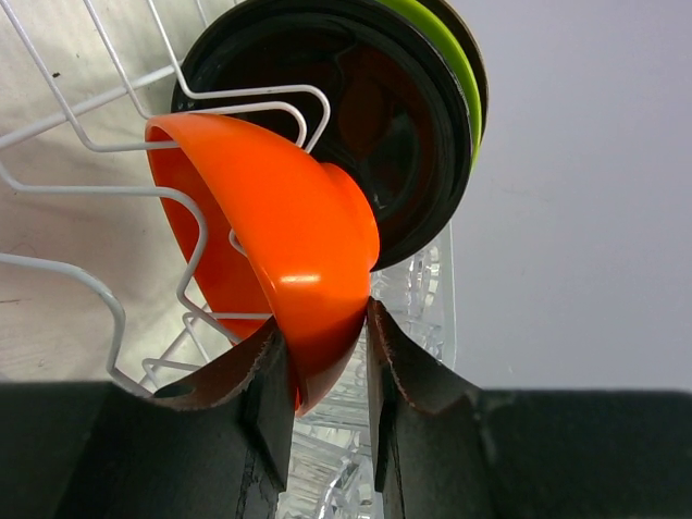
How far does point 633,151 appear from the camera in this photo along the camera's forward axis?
45.5 cm

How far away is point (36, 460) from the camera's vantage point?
0.103ft

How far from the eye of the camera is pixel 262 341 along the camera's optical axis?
106mm

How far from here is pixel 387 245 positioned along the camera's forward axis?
0.24 m

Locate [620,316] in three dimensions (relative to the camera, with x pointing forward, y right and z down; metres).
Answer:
(0.461, 0.305, 0.063)

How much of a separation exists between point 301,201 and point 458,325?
1.470 ft

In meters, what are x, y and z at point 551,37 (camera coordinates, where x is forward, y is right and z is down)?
(0.487, 0.239, -0.259)

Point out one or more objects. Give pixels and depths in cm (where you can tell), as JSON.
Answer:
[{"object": "black plate", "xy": [380, 119], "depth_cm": 21.6}, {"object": "wire plate holder", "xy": [98, 190]}, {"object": "lime-green plate", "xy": [464, 76]}]

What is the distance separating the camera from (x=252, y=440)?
2.91 inches

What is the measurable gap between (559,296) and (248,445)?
19.34 inches

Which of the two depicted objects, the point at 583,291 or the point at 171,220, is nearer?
the point at 171,220

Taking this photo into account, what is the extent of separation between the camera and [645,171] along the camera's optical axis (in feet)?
1.48

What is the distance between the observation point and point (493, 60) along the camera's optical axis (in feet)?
1.68

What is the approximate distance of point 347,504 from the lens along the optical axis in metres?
0.18

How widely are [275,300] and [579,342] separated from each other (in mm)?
472

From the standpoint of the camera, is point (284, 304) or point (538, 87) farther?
point (538, 87)

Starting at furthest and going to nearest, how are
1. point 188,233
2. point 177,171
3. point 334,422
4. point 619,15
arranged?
point 619,15
point 334,422
point 188,233
point 177,171
